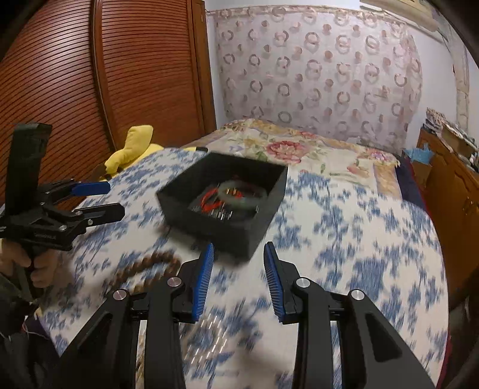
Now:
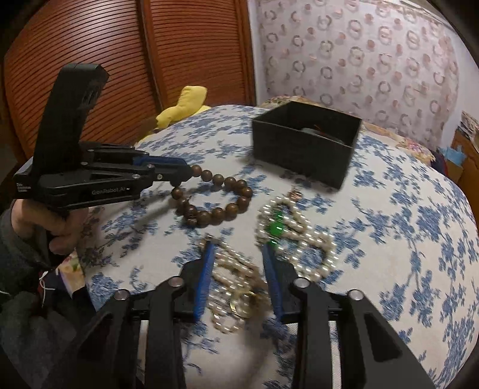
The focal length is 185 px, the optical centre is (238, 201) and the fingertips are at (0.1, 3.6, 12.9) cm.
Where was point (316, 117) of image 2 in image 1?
[238, 167]
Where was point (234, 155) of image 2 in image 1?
[153, 223]
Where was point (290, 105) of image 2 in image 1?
[209, 158]
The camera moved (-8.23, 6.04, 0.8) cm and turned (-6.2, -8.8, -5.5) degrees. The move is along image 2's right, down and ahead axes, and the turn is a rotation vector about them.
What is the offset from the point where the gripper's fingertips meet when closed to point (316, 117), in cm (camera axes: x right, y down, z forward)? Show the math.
In image 1: (238, 167)
Lens distortion: too large to triangulate
Depth by eye ≈ 26.6 cm
Right of the camera ≈ 13.1 cm
Down from the camera ≈ -14.2 cm
Offset = (right, down, depth) − fingertips = (13.1, -14.2, 26.6) − (0.1, 3.6, 12.9) = (13.0, -17.8, 13.7) cm
Between the fingers? no
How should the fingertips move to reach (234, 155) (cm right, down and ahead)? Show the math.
In image 1: (153, 223)
Lens distortion: too large to triangulate
Depth by eye ≈ 26.7 cm
Right of the camera ≈ -0.6 cm
Down from the camera ≈ -6.9 cm
Offset = (right, down, depth) − fingertips = (-0.6, -6.9, 26.7) − (0.1, 3.6, 12.9) = (-0.7, -10.5, 13.8) cm
Between the fingers? no
